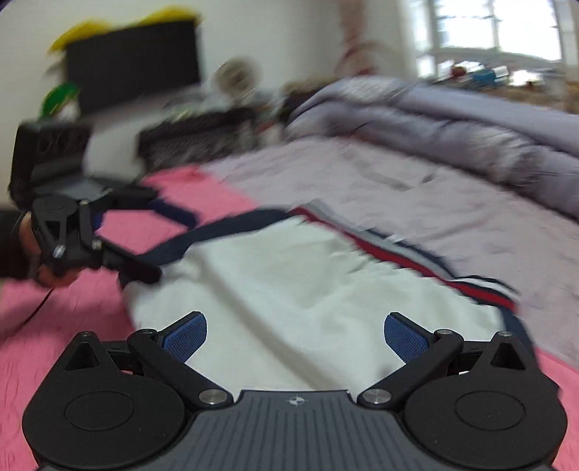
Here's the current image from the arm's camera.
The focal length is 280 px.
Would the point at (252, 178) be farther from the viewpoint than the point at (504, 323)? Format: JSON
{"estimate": true}
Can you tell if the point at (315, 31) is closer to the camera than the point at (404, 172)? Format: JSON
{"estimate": false}
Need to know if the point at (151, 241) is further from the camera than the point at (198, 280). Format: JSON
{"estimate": true}
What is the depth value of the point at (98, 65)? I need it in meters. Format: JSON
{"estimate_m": 1.128}
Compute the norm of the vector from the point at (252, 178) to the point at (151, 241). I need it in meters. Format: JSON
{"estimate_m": 0.310}
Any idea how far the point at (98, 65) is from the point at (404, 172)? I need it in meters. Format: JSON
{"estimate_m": 1.725}
